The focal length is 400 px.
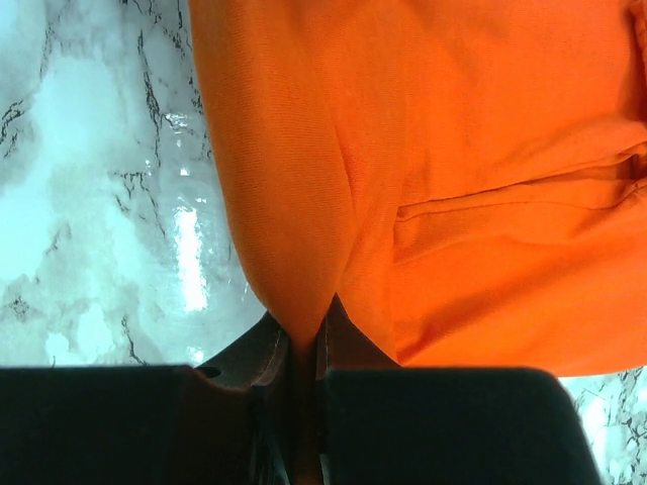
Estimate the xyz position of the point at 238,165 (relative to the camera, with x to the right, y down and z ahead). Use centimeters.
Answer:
(-2.3, -2.0, 10.2)

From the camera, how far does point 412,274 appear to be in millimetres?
165

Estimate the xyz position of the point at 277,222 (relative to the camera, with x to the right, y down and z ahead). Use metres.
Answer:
(-0.012, -0.006, 0.101)

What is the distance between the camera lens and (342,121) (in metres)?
0.14

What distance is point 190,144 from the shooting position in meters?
0.15

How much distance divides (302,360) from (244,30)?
8.4 centimetres

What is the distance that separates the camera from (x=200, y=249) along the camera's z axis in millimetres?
164

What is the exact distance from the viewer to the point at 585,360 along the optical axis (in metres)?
0.18

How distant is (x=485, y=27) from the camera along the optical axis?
5.70 inches

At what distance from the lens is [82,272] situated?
162 mm

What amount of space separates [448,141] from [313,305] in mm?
90

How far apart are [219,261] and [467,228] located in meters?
0.10

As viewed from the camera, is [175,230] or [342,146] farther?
[175,230]

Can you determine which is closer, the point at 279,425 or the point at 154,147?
the point at 279,425

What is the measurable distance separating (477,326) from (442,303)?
1.8cm

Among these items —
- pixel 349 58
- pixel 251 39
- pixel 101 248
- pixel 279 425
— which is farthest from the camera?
pixel 101 248

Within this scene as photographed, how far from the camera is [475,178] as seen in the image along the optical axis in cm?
15.7

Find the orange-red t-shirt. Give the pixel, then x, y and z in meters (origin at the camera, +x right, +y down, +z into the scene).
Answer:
(455, 152), at (0.050, -0.036, 0.155)
